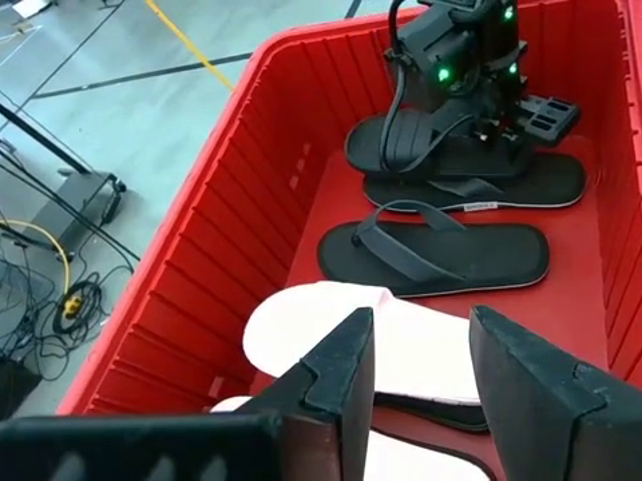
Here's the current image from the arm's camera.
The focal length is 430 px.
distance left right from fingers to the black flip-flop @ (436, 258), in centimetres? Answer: 5.5 cm to the right, roughly.
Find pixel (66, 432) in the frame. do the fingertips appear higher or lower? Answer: In the frame, the fingertips appear higher than pixel (66, 432).
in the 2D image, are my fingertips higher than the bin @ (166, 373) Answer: Yes.
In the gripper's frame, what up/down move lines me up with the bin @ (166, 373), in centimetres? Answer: Shift 20.6 cm down.
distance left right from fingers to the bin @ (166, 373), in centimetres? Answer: 22.1 cm to the left, roughly.
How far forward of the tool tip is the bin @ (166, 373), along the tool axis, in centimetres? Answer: Estimated 25.4 cm.
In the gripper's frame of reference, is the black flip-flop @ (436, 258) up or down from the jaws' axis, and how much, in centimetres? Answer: Shift 14.2 cm down.
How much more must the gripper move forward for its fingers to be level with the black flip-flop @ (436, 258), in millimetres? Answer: The black flip-flop @ (436, 258): 398 mm.
